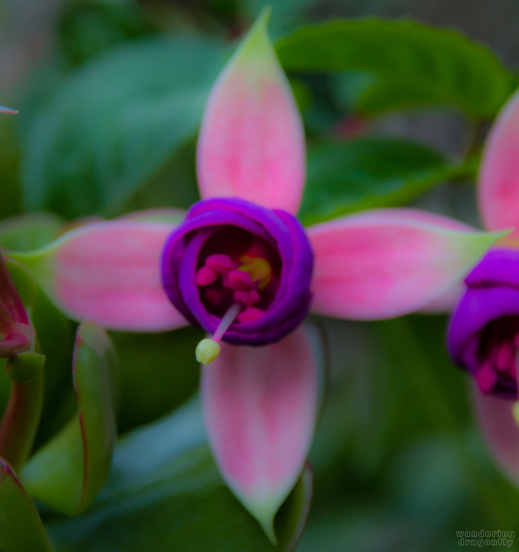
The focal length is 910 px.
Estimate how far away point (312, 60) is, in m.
0.134
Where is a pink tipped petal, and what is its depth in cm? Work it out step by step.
Location: (261, 418)
Edge pixels: (266, 345), (270, 537)
Span in the image = √((270 − 266)² + (537 − 345)²) = 192 px
Actual span ≈ 2.2 cm
Distance = focal length × actual span ÷ span in the image = 910 × 2.2 ÷ 192 = 10.4 cm
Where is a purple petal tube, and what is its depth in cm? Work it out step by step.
Location: (237, 245)
Edge pixels: (172, 232), (308, 306)
Span in the image = √((308 − 172)² + (306 − 232)²) = 155 px
Actual span ≈ 1.7 cm
Distance = focal length × actual span ÷ span in the image = 910 × 1.7 ÷ 155 = 10.0 cm
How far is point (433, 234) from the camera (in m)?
0.100
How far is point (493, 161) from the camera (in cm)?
10.9
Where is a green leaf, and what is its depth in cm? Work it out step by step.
Location: (404, 63)
Edge pixels: (279, 40), (513, 86)
Span in the image = √((513 − 279)² + (86 − 40)²) = 238 px
Actual span ≈ 3.5 cm
Distance = focal length × actual span ÷ span in the image = 910 × 3.5 ÷ 238 = 13.4 cm
